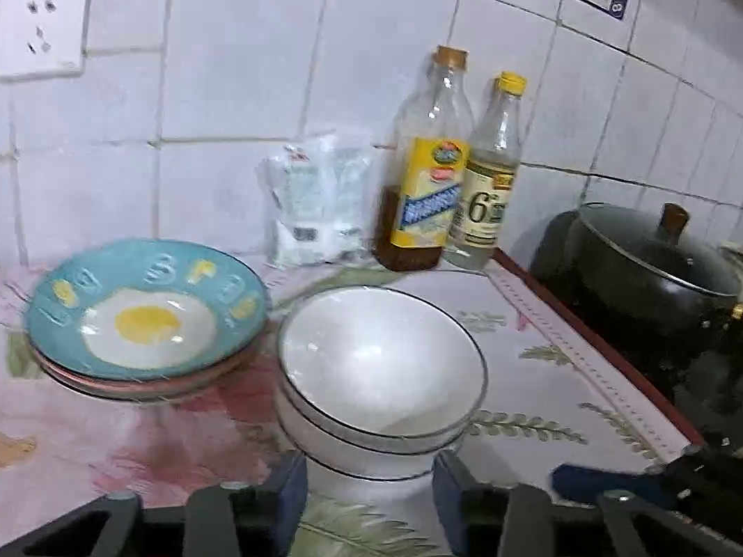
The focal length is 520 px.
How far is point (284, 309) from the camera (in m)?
0.487
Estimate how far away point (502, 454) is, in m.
0.379
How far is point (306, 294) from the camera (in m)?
0.514
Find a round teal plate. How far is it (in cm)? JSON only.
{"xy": [136, 308], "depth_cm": 41.0}
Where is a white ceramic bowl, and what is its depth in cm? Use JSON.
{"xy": [379, 367], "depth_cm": 32.5}
